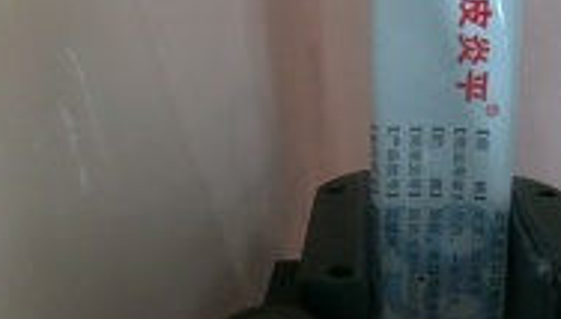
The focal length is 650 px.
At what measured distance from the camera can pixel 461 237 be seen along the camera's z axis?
88mm

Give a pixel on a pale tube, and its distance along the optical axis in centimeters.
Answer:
(449,132), 8.6 centimeters

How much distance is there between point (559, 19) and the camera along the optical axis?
14.4 centimetres

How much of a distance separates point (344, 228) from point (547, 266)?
0.090ft

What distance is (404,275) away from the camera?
91 mm

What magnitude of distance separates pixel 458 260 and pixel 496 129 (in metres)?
0.019

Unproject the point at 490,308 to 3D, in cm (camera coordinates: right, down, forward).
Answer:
(3.0, 2.1, 8.9)

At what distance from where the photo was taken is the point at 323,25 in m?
0.170

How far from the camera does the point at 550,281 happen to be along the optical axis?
0.073 m

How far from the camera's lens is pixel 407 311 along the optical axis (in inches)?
3.61

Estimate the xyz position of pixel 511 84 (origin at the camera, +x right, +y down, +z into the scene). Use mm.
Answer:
(31, -10, 84)

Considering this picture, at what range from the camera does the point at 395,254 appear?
0.298ft

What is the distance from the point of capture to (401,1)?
8.4 cm

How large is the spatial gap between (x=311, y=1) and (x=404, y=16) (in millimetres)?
87
